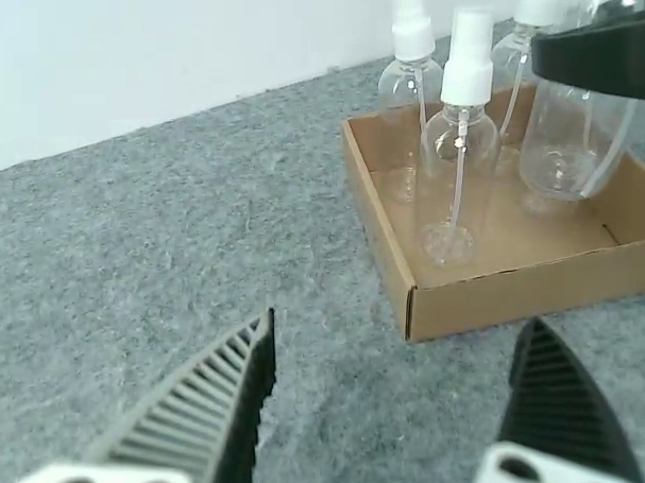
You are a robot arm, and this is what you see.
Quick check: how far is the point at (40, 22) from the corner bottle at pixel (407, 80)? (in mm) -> 293 mm
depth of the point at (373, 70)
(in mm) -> 482 mm
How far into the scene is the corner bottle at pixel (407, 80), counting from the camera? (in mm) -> 280 mm
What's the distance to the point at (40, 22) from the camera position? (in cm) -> 37.3 cm
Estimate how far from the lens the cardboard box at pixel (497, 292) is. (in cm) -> 24.2 cm
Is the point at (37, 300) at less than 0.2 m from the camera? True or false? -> false
